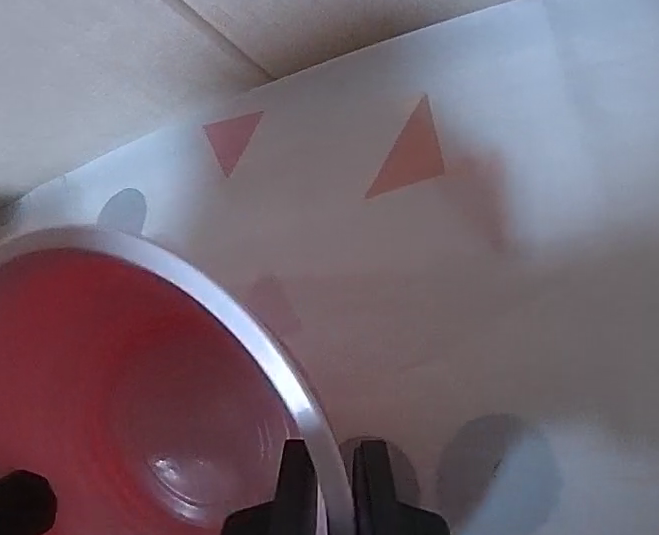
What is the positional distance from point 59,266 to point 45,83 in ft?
0.406

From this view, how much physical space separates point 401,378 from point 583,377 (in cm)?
4.5

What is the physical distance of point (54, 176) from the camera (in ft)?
0.888

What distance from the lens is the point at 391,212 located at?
6.65 inches

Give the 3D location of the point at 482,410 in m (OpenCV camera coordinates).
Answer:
(0.035, 0.033, 0.137)

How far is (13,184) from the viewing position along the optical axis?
0.897 feet

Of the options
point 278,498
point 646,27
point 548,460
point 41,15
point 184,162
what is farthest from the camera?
point 184,162

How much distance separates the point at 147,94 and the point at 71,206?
6.7cm

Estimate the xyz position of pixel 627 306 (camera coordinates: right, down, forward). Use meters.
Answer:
(0.067, 0.008, 0.127)

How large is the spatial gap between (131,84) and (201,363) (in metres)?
0.119

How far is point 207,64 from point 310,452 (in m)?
0.159

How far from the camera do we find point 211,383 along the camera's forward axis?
0.525 feet

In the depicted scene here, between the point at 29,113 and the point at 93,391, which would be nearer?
the point at 93,391

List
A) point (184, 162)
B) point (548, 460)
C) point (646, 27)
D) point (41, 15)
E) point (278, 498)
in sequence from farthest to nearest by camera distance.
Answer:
point (184, 162), point (41, 15), point (646, 27), point (548, 460), point (278, 498)

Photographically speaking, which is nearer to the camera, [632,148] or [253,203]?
[632,148]

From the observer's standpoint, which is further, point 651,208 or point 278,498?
point 651,208

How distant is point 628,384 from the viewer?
4.77 inches

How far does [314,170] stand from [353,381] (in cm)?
6.8

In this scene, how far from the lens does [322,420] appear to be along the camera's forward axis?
0.328ft

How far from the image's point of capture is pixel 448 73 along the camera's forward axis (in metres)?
0.175

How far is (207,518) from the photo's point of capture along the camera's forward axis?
0.161 metres

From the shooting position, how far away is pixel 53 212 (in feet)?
0.864

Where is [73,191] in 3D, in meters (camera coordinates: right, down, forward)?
(-0.115, -0.035, 0.260)
